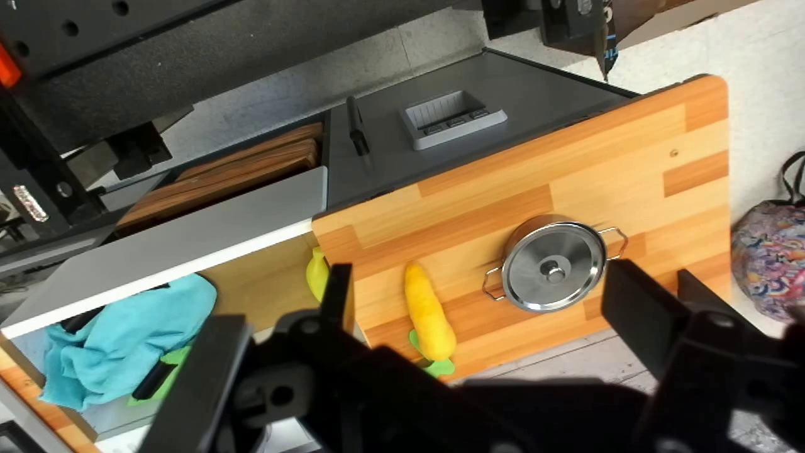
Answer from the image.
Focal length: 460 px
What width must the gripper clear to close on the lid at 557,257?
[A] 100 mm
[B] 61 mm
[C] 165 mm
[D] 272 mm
[A] 100 mm
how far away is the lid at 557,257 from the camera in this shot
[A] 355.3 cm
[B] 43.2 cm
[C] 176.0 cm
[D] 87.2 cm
[B] 43.2 cm
